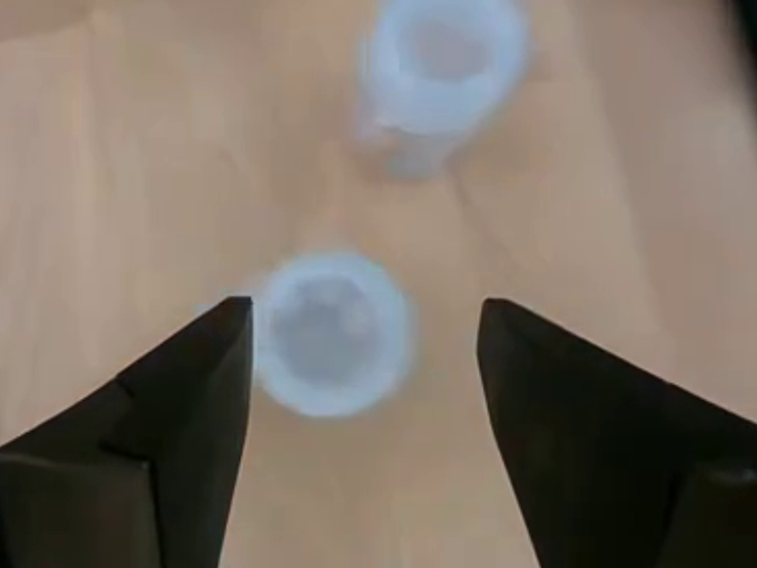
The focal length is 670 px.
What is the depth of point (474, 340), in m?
0.185
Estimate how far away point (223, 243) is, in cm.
18.7
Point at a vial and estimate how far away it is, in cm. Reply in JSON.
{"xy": [445, 58], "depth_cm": 13.2}
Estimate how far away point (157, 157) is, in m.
0.191
